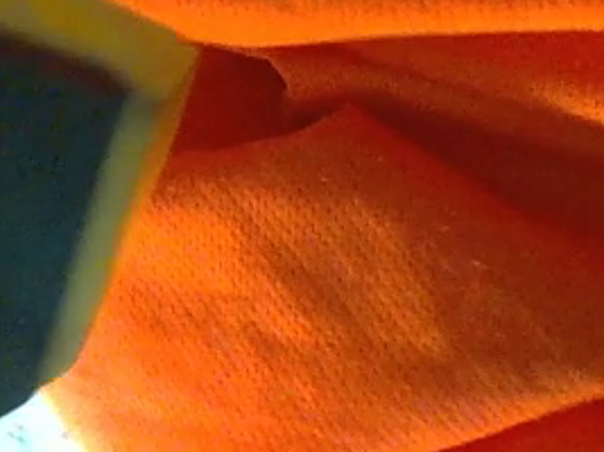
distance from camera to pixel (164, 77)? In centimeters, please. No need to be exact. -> 8 cm
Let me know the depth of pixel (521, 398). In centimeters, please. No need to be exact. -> 12 cm
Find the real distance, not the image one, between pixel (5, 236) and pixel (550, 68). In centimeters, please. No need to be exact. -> 8 cm
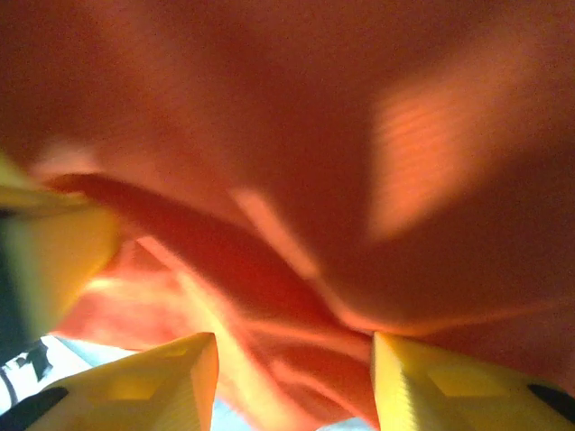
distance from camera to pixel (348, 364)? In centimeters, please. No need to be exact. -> 11 cm
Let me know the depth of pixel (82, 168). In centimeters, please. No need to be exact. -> 11 cm
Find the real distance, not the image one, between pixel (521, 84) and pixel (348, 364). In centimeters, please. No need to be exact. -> 9 cm
